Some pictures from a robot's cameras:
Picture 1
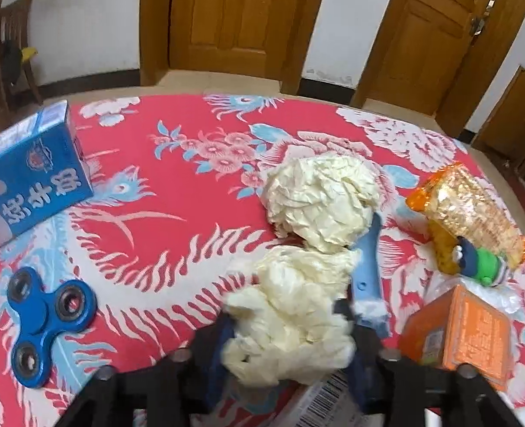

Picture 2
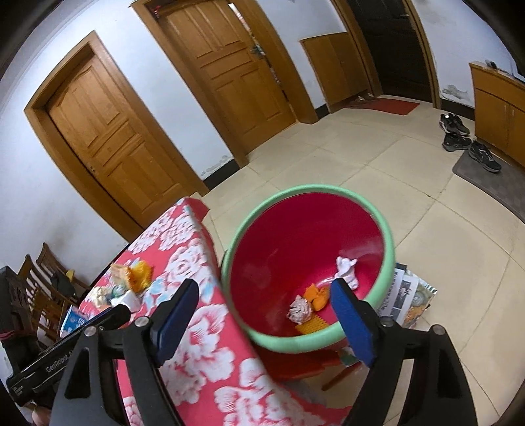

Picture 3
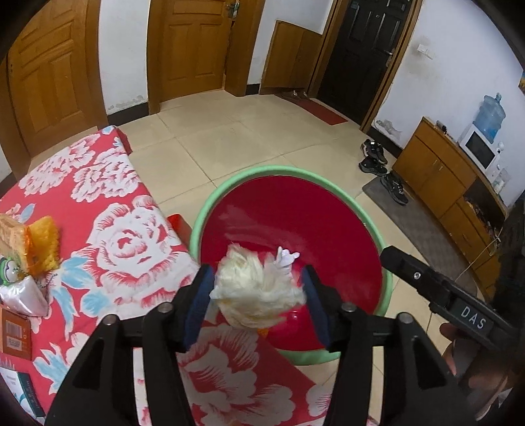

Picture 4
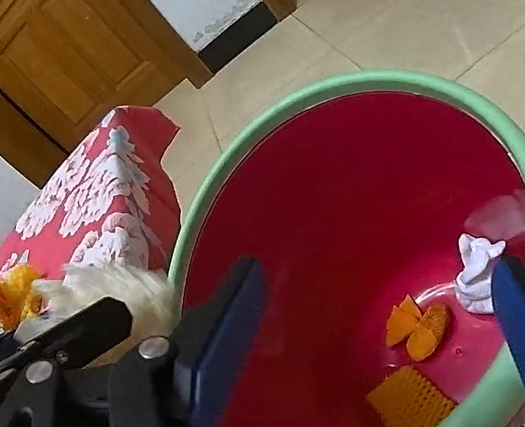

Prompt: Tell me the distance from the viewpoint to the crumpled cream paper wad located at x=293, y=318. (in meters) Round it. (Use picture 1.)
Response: Roughly 0.10 m.

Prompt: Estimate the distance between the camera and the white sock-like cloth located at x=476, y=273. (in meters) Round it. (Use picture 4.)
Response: Roughly 0.34 m.

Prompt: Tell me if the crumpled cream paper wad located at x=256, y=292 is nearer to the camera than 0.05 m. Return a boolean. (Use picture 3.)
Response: False

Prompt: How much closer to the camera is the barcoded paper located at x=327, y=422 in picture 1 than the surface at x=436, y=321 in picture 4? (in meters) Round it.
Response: 0.29 m.

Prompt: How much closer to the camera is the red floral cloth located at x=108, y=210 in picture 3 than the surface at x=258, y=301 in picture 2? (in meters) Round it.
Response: 0.19 m.

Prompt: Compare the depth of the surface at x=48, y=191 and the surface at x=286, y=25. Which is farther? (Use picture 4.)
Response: The surface at x=286, y=25.

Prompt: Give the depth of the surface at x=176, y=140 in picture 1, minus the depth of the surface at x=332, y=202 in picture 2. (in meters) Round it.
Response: -0.09 m.

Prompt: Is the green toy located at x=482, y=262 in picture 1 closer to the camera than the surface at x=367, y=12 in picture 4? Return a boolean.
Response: True

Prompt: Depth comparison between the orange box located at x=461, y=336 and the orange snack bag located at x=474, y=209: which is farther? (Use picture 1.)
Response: The orange snack bag.

